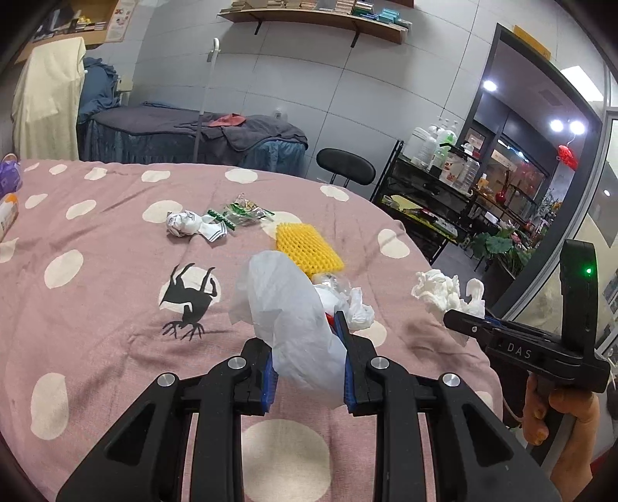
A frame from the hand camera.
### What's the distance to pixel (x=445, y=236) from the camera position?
about 73.2cm

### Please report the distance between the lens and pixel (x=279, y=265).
about 11.2cm

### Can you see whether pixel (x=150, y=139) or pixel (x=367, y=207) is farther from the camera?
pixel (x=150, y=139)

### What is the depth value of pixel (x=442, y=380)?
about 6.5cm

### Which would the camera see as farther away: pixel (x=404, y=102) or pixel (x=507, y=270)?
pixel (x=507, y=270)

